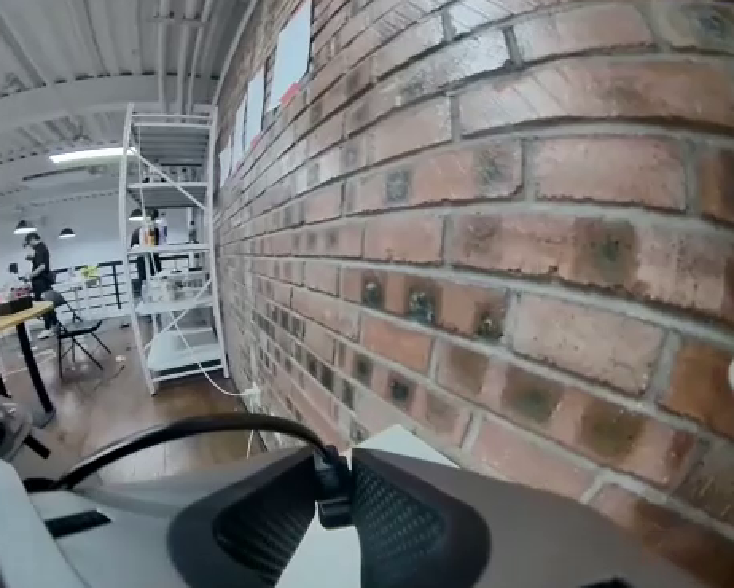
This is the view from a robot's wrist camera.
Prompt: Which has the larger distance to the camera, the spot at [419, 415] or the spot at [295, 400]?
Response: Of the pair the spot at [419, 415] and the spot at [295, 400], the one farther out is the spot at [295, 400].

Prompt: Which is further off, the spot at [518, 287] or the spot at [288, 239]?
Response: Comparing how far the spot at [518, 287] and the spot at [288, 239] are from the camera, the farther is the spot at [288, 239].

Prompt: Determine whether the spot at [163, 337] or the spot at [268, 247] is closer to the camera.
Response: Comparing how far the spot at [163, 337] and the spot at [268, 247] are from the camera, the nearer is the spot at [268, 247].

Prompt: How far off is the spot at [384, 155] from whoever took this picture?
Response: Relative to the camera, the spot at [384, 155] sits at a depth of 27.5 cm.

Prompt: Estimate, in the real 3D scene, the distance from the spot at [384, 155] to the spot at [295, 400].
Response: As the crow flies, the spot at [384, 155] to the spot at [295, 400] is 55.2 cm.

